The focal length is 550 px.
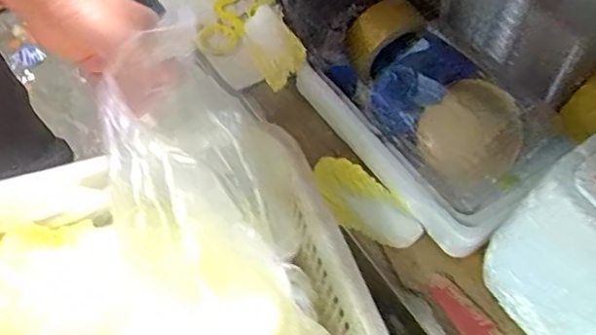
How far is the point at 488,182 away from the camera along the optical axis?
20.89 inches

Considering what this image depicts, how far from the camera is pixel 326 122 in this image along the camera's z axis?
0.636 metres

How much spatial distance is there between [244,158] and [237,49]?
0.865 feet

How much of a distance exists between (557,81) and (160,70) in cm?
36.9

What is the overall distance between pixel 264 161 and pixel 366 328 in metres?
0.189

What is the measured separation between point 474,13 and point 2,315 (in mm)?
531

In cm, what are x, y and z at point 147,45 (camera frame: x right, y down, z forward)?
(-11.1, -9.0, 40.5)

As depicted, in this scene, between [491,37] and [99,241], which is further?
[491,37]

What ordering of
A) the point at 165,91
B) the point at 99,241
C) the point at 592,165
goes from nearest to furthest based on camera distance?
the point at 592,165
the point at 165,91
the point at 99,241

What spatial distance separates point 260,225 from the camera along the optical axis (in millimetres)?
448

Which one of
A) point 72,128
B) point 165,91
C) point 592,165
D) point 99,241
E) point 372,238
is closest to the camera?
point 592,165

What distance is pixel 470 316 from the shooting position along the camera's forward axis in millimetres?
524

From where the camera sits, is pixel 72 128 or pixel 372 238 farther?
pixel 72 128

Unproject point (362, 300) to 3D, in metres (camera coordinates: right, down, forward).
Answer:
(0.054, 0.111, 0.456)

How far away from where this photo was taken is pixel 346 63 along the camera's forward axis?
592 millimetres

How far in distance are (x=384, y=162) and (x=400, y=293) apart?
0.138 m

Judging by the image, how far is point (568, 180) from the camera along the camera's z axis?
15.18 inches

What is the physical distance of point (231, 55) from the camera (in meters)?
0.694

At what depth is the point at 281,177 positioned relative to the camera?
0.532 meters

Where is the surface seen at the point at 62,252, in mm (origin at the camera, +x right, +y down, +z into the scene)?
(-217, 79, 505)

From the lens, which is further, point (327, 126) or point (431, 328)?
point (327, 126)

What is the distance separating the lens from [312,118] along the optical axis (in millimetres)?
645

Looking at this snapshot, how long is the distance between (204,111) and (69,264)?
0.615ft
